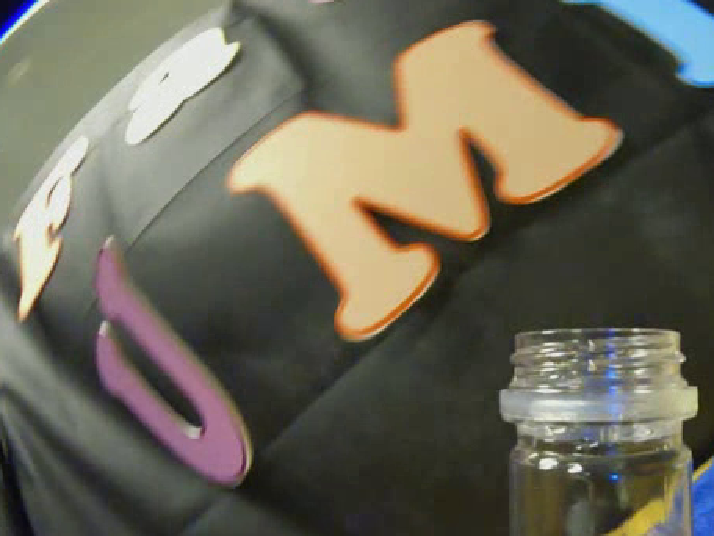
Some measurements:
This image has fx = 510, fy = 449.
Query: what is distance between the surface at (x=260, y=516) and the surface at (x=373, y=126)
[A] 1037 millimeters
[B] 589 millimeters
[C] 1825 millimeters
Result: B
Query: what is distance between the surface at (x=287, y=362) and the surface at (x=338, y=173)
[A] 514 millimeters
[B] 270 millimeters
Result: B
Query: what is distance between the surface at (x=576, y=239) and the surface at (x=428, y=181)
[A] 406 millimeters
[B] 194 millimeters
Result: B
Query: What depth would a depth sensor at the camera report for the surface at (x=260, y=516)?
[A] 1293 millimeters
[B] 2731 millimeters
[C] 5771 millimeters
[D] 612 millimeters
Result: D
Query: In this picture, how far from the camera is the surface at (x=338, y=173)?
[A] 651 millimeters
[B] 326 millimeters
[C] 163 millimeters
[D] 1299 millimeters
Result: A
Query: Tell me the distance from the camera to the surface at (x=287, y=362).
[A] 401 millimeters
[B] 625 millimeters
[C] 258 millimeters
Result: B
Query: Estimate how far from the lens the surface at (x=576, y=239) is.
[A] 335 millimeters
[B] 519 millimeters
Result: B
